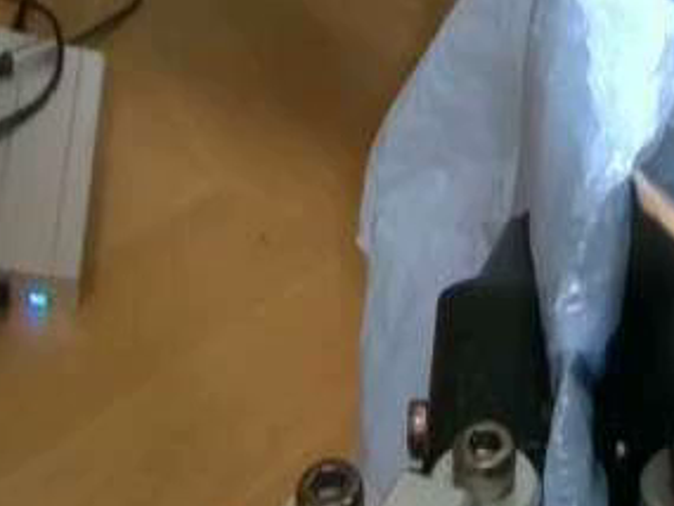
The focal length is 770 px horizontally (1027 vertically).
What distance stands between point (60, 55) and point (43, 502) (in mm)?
393

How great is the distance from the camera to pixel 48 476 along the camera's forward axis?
31.16 inches

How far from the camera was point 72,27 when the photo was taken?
103.7cm

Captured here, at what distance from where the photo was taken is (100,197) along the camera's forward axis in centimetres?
93.7

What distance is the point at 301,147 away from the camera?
1.059m

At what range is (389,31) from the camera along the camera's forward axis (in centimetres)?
121.3

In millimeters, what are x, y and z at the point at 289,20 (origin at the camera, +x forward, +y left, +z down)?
(1157, 64, -254)

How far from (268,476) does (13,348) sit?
27.0cm

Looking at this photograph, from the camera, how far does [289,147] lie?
3.456 ft

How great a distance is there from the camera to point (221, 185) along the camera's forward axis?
990 mm

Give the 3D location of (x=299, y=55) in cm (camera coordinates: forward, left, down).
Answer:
(113.2, 4.9, -21.1)

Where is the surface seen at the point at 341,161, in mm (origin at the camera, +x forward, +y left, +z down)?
(1069, -11, -92)

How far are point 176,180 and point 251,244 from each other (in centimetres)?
10.7

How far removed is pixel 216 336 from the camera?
903 mm

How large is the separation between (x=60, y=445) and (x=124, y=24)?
0.444 m

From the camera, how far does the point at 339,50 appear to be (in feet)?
3.809
